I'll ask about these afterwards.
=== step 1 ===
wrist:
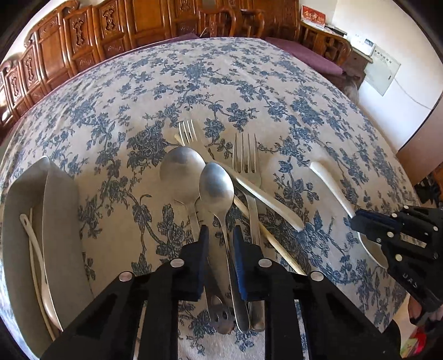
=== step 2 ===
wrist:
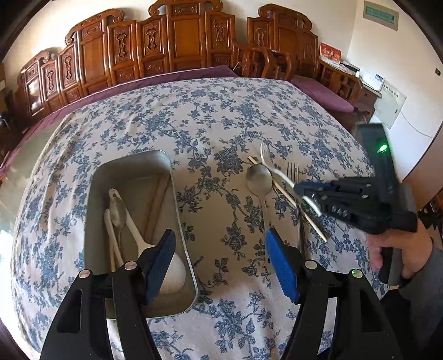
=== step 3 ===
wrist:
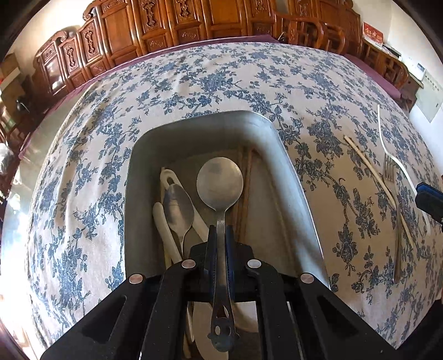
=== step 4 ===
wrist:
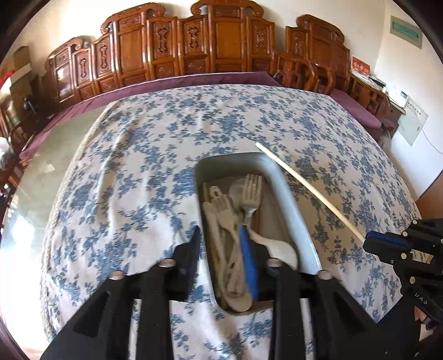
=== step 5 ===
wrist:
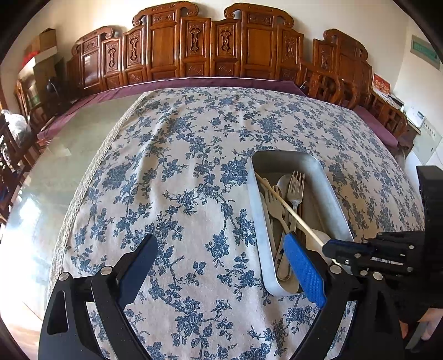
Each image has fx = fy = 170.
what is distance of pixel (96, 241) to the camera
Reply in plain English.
20.8 centimetres from the camera.
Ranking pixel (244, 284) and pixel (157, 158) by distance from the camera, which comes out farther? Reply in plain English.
Pixel (157, 158) is farther.
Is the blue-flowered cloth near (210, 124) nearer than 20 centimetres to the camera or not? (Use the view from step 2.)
No
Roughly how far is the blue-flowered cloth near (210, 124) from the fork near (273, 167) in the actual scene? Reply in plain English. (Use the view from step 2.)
That's roughly 16.6 centimetres.
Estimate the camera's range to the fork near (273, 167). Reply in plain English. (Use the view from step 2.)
About 29.2 centimetres.
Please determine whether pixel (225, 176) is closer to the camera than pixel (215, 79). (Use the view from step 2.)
Yes
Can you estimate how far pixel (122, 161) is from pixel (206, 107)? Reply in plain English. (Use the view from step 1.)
Straight line: 12.6 centimetres.
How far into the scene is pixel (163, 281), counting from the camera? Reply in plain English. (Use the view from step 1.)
6.3 centimetres, roughly.
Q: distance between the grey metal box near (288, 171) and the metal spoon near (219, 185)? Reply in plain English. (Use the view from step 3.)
That's roughly 5.6 centimetres.
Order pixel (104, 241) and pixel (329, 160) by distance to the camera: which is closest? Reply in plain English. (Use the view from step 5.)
Pixel (104, 241) is in front.
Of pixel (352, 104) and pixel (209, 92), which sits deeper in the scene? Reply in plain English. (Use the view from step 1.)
Pixel (352, 104) lies farther out.
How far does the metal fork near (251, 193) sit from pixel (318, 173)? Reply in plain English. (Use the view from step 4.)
Looks like 16.7 centimetres.
